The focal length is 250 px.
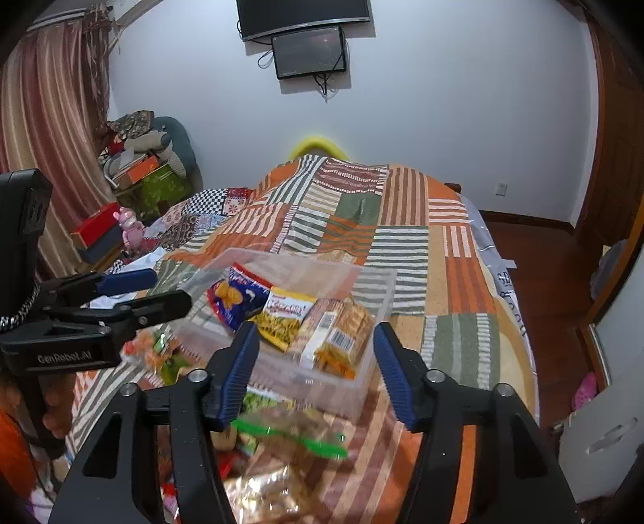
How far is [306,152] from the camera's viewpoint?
1.433 m

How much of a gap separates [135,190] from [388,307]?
1686mm

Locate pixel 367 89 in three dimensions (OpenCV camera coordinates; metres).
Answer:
(0.297, -1.001, 1.120)

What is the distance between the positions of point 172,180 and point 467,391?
1.832 metres

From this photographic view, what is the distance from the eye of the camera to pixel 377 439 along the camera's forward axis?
19.0cm

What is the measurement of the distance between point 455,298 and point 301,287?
222mm

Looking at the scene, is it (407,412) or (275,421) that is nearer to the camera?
(407,412)

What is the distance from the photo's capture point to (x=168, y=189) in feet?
4.638

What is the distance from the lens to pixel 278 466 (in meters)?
0.160

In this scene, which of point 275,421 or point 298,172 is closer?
point 275,421

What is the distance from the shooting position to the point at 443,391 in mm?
64

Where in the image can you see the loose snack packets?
(268, 495)

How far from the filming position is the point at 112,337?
0.275 feet

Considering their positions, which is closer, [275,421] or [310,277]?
[275,421]

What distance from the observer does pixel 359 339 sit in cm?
26.5

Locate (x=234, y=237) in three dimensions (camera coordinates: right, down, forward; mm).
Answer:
(-186, -71, 557)

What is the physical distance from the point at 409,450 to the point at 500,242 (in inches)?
62.70

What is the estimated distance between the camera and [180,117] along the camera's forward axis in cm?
136.3
